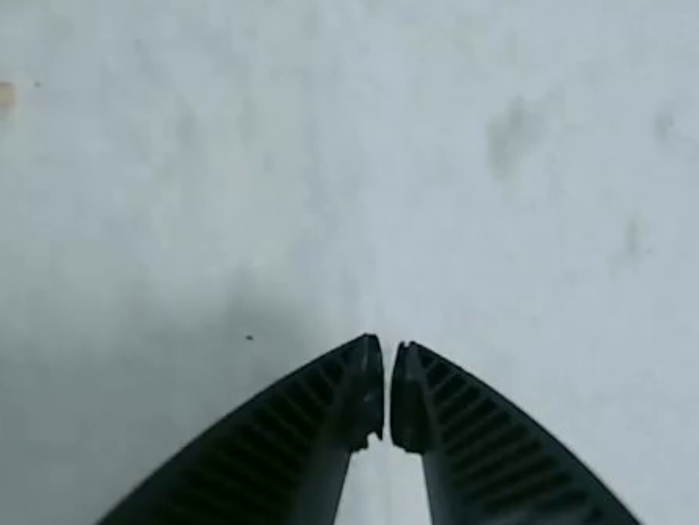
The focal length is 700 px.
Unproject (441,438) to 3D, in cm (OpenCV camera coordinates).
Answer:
(1.4, 2.6, 10.4)

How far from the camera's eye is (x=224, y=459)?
10.1 centimetres

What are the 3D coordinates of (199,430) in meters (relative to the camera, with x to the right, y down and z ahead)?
(-0.032, 0.036, 0.157)

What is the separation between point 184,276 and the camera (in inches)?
6.27

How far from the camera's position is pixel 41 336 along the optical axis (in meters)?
0.15

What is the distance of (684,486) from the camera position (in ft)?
0.63

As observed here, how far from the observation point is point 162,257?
0.16m

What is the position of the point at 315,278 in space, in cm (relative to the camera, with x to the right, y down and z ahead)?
(-0.8, 0.4, 16.7)

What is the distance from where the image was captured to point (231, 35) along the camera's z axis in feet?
0.55

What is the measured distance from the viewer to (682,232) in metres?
0.20

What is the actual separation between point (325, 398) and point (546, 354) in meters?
0.09

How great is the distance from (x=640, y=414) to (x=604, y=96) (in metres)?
0.09

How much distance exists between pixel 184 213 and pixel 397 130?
56 mm

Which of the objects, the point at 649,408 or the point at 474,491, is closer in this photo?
the point at 474,491

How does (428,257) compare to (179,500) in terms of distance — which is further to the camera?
(428,257)

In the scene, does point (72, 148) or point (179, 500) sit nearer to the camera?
point (179, 500)

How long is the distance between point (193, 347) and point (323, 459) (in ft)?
0.21

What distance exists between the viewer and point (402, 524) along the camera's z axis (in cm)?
17.0

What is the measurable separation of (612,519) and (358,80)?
0.401 feet

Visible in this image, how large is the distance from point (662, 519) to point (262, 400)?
0.13 meters

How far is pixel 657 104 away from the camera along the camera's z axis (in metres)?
0.20
